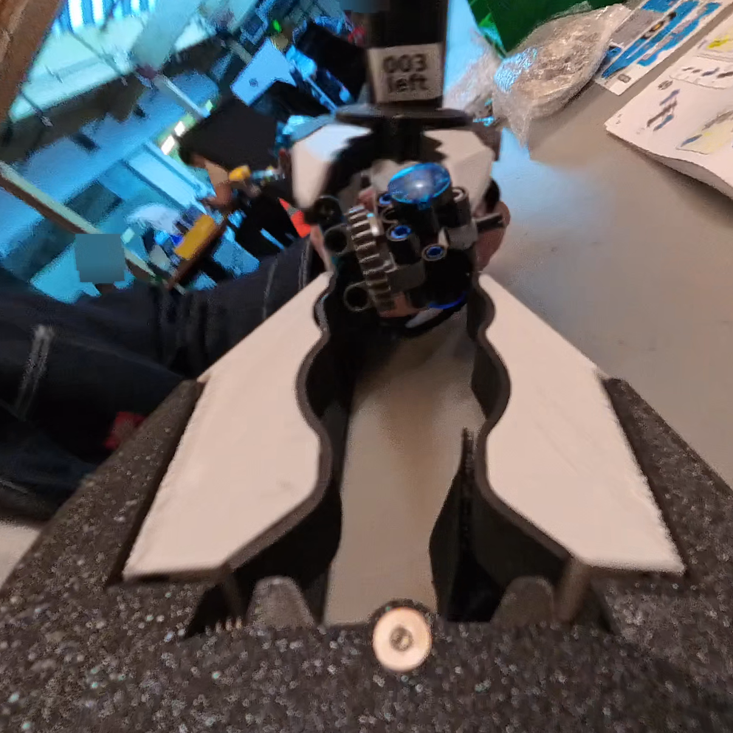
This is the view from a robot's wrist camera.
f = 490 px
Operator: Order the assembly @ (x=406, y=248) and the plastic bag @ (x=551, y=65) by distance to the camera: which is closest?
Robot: assembly
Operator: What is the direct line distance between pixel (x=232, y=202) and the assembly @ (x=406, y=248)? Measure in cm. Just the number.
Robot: 357.6
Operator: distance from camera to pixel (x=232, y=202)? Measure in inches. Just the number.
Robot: 133.6
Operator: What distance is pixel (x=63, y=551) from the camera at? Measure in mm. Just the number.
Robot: 70
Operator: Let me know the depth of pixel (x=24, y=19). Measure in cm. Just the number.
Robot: 440.9
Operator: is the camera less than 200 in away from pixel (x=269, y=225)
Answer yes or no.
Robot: Yes
